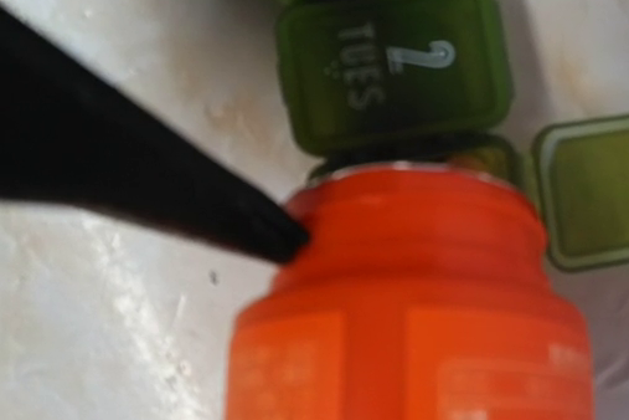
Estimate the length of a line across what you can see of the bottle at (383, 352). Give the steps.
Physical size ≈ 4.6 cm
Opposite edges: (231, 352), (588, 352)
Size in pixels = 588 - 231 = 357 px
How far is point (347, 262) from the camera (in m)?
0.07
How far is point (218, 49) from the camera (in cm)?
13.3
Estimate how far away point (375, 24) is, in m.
0.11
